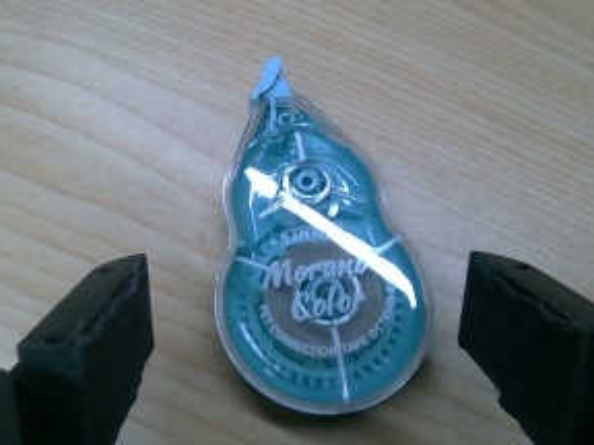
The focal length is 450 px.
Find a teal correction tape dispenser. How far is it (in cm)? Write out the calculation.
Pixel: (324, 297)
Edges: (240, 145), (373, 405)
Apparent size = sqrt((373 - 240)**2 + (405 - 145)**2) = 292 px
Physical size ~ 7.2 cm
Distance from the camera = focal length * physical size / apparent size = 450 * 7.2 / 292 = 11.1 cm
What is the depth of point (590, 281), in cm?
12.2
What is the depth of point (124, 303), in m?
0.08
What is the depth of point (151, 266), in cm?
12.1
